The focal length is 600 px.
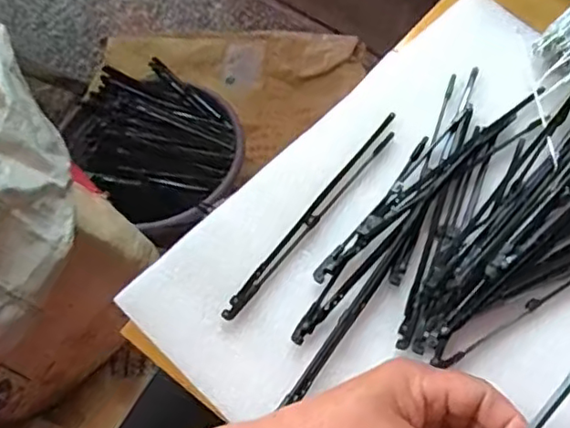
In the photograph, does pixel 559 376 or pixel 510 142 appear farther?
pixel 510 142

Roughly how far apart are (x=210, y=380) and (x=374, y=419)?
0.119m

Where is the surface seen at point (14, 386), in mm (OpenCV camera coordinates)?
(-313, 203, 721)

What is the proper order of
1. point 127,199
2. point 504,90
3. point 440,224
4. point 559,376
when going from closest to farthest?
point 559,376
point 440,224
point 504,90
point 127,199

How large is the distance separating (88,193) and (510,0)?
51.8cm

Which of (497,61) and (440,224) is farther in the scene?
(497,61)

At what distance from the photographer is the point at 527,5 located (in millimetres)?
501

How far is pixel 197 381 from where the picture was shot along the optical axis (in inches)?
14.40

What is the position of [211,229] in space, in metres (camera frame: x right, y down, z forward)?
(-0.047, 0.011, 0.402)

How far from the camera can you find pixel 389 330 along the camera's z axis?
1.216 ft

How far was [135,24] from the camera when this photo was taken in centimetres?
123.1

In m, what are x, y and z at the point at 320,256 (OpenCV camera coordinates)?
(0.024, 0.029, 0.391)

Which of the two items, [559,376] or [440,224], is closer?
[559,376]

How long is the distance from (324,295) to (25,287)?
0.287 meters

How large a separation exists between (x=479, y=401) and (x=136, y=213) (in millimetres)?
715

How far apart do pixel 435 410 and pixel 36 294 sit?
381 mm

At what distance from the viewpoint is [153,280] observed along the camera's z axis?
388mm

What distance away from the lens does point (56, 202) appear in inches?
22.10

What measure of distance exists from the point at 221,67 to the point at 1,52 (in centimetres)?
58.4

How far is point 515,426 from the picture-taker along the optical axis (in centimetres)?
28.3

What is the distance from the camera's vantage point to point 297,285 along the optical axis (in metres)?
0.383

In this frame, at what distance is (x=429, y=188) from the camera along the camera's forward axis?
0.400 m

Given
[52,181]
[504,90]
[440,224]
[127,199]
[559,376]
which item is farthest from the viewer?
[127,199]
